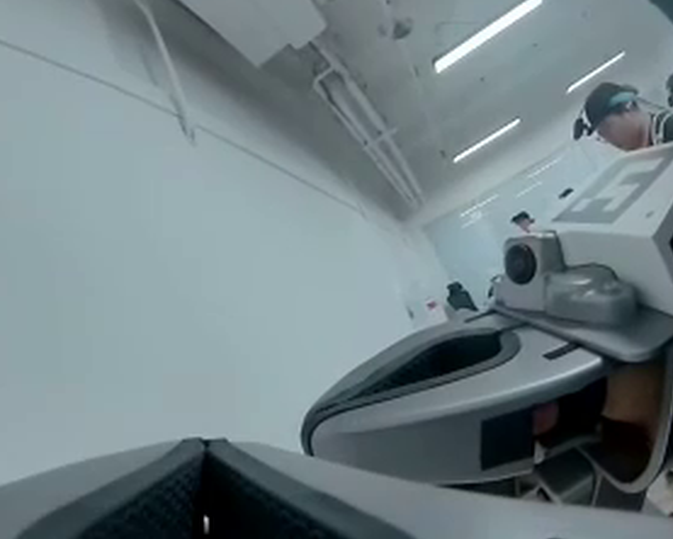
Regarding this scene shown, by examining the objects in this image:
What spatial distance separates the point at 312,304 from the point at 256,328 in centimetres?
50.0

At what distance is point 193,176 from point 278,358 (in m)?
0.685

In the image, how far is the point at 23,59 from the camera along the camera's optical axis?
0.644 meters

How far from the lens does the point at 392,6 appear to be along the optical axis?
9.705 ft

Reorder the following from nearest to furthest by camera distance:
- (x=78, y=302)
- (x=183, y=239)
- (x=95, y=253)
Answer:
1. (x=78, y=302)
2. (x=95, y=253)
3. (x=183, y=239)

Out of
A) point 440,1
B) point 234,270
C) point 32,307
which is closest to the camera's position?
point 32,307

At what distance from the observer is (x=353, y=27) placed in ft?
10.144

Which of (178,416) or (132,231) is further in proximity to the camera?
(132,231)

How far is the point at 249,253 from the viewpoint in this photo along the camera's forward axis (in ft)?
4.189

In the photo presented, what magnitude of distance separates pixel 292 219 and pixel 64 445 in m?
1.544

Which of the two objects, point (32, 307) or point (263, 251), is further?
point (263, 251)

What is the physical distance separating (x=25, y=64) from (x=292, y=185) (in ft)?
5.153

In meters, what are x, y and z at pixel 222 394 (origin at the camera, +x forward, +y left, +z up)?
(0.825, 0.259, -0.305)

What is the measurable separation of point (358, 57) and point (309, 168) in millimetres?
1669

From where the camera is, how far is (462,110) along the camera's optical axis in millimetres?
5496

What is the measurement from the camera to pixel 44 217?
1.843ft

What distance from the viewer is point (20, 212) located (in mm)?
511

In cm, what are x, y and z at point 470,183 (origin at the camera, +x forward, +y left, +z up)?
(694.0, -249.3, 154.2)

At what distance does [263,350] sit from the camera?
3.534ft

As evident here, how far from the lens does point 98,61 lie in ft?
3.097

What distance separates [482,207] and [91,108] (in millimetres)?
7008

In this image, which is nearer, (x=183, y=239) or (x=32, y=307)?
(x=32, y=307)

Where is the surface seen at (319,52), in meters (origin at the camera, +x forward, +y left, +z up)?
(2.521, 0.042, 1.593)
